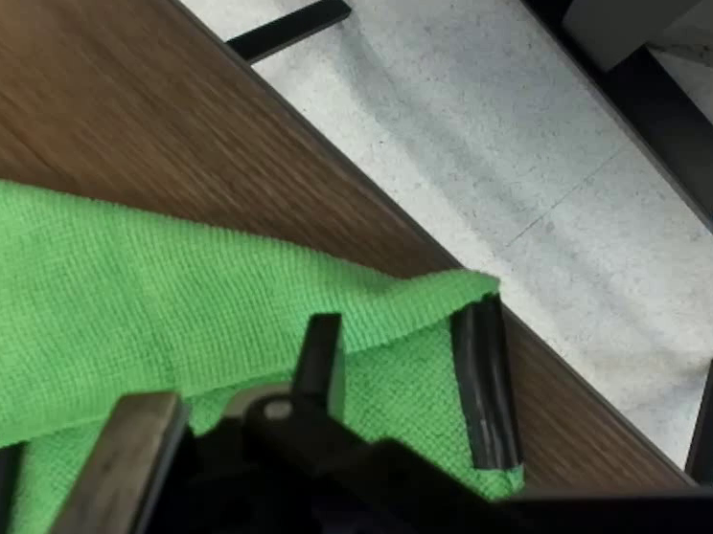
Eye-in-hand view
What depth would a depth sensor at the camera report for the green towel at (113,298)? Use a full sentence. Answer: The green towel at (113,298) lies at roughly 25.0 centimetres from the camera.
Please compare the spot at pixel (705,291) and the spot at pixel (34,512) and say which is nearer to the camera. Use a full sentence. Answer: Weighing the spot at pixel (705,291) against the spot at pixel (34,512) for camera distance, the nearer is the spot at pixel (34,512).
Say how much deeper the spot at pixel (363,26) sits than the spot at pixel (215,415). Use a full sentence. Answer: The spot at pixel (363,26) is farther from the camera than the spot at pixel (215,415) by 74.9 centimetres.
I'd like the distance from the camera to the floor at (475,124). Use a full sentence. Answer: Measured from the camera, the floor at (475,124) is 98.8 centimetres away.
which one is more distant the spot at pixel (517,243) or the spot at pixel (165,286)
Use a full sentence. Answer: Between the spot at pixel (517,243) and the spot at pixel (165,286), the greater distance from the camera belongs to the spot at pixel (517,243).
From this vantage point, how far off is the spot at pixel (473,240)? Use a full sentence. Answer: The distance between the lens and the spot at pixel (473,240) is 100.3 centimetres.
